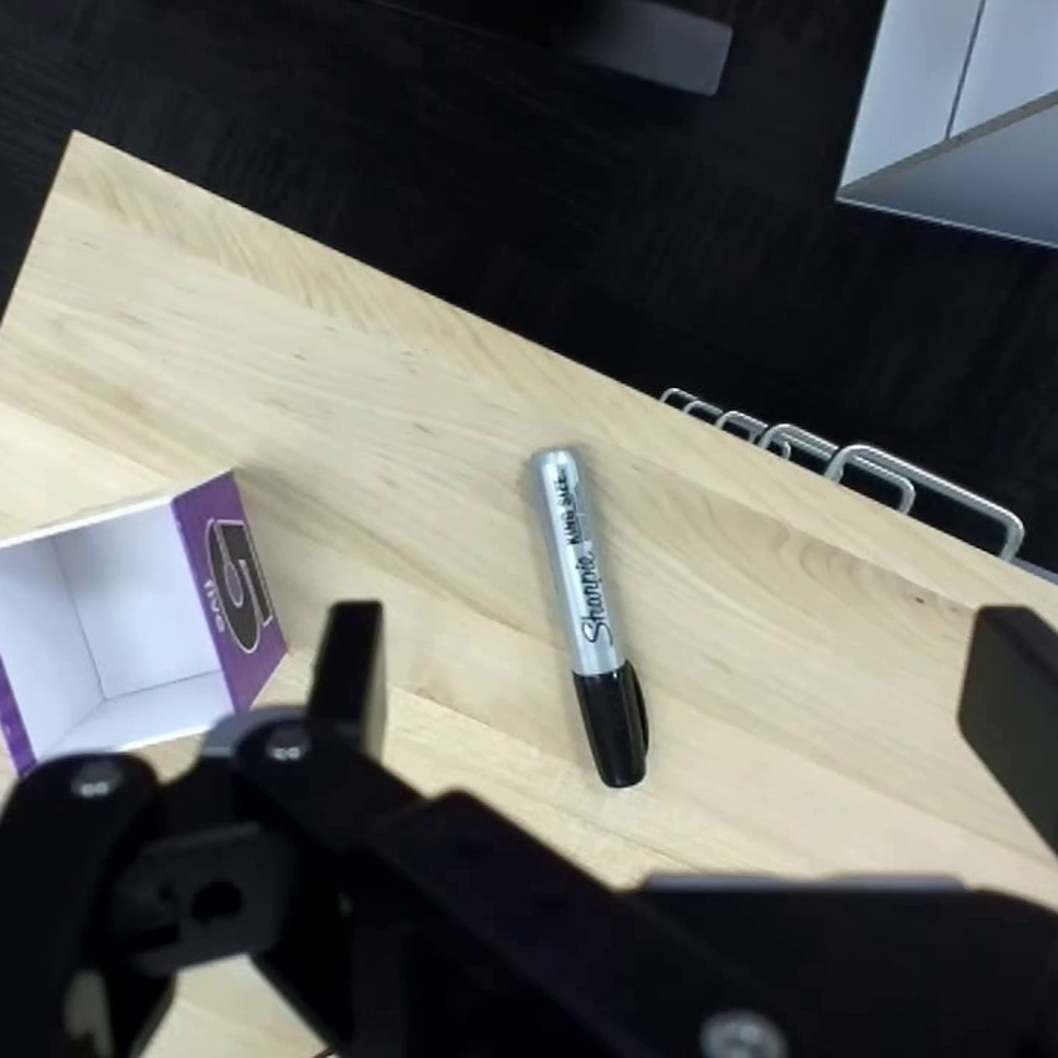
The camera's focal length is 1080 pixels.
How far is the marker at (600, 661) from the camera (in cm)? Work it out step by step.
Physical size ≈ 13.7 cm
Opposite edges: (548, 451), (631, 784)
Apparent size = √((631 - 548)² + (784 - 451)²) = 343 px
Depth = focal length × physical size / apparent size = 1080 × 13.7 / 343 = 43.1 cm
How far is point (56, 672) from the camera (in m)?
0.412
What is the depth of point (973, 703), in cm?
16.0
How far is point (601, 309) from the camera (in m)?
1.281
